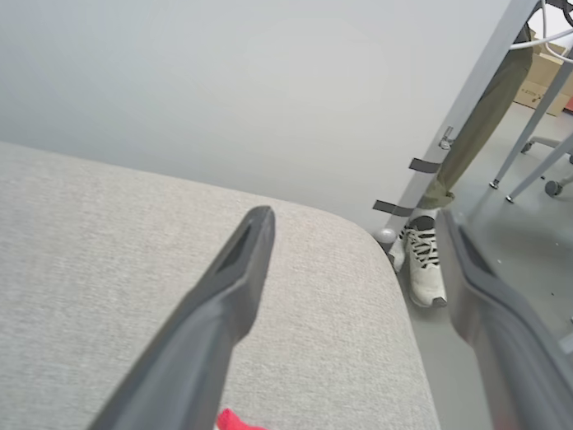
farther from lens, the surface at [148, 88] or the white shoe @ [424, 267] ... the white shoe @ [424, 267]
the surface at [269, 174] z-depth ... 64 cm
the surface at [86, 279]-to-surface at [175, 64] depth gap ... 22 cm
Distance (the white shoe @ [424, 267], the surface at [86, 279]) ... 71 cm
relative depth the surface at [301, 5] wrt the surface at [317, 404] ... 17 cm
